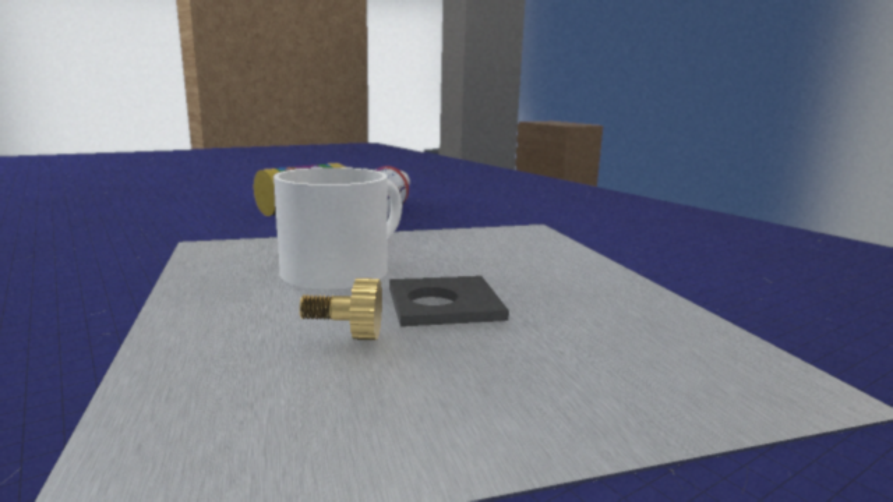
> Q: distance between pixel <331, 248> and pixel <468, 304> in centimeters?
12 cm
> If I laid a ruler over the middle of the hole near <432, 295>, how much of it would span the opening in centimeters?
4 cm
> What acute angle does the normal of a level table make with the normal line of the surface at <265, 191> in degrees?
90°
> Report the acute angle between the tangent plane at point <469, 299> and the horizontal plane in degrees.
0°
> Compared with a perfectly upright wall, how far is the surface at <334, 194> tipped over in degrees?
0°
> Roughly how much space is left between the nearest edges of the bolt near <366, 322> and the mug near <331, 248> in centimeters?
7 cm
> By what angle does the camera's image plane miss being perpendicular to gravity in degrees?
74°
